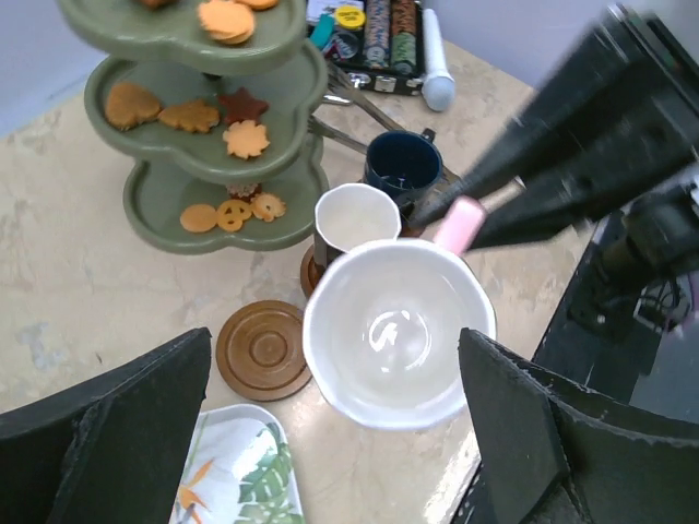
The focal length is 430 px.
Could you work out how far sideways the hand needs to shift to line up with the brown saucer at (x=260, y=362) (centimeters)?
9.2 cm left
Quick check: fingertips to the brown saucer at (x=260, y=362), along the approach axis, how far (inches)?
5.6 in
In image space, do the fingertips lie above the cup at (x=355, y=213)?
no
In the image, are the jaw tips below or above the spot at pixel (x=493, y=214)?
below
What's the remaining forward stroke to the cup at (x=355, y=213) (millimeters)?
246 mm
